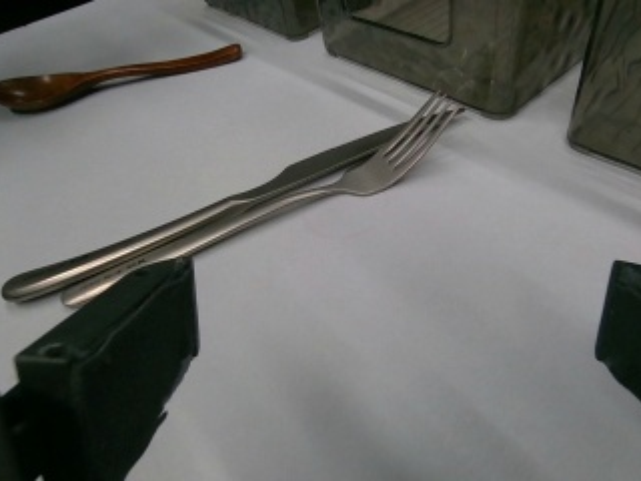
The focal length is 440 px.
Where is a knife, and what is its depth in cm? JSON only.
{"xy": [51, 277], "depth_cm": 19.1}
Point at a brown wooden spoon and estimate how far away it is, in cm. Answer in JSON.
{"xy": [27, 95], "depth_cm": 30.4}
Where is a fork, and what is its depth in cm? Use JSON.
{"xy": [385, 167], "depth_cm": 20.7}
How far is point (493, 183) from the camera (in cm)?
19.3
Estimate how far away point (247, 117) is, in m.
0.26
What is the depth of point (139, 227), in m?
0.22
